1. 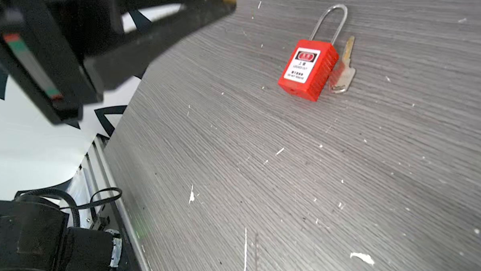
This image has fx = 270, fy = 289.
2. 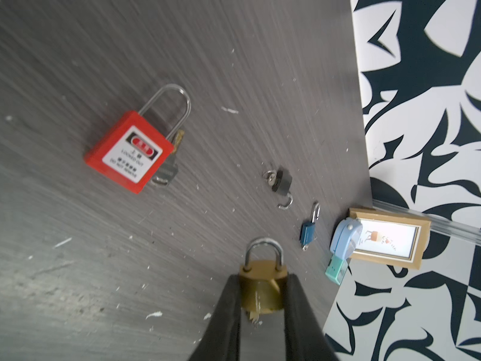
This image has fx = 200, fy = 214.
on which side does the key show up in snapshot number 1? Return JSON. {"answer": "right"}
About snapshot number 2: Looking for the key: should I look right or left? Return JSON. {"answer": "left"}
